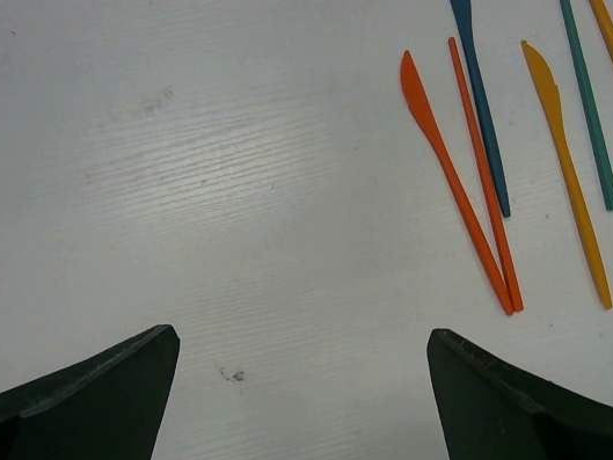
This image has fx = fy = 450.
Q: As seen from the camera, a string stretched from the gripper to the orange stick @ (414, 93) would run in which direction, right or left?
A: right
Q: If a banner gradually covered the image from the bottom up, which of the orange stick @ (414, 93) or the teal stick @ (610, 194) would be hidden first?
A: the teal stick
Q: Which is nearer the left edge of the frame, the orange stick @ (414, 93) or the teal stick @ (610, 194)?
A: the orange stick
